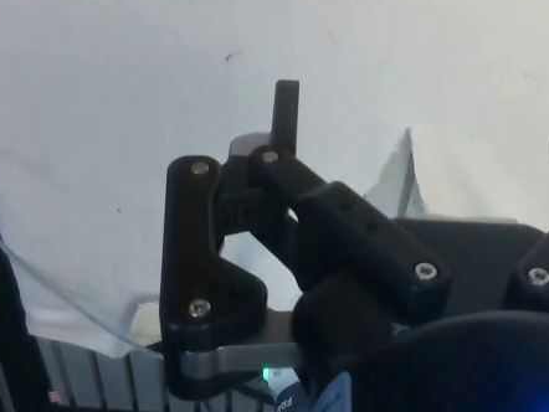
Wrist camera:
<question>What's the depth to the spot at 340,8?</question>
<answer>54.3 cm</answer>
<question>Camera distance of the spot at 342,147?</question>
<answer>63.5 cm</answer>
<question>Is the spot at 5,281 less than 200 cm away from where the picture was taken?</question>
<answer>Yes</answer>
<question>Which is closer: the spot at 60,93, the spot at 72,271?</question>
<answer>The spot at 60,93</answer>
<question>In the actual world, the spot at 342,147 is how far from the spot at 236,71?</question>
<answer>11.1 cm</answer>
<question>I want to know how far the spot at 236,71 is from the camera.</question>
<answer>59.3 cm</answer>
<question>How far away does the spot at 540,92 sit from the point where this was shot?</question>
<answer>57.4 cm</answer>
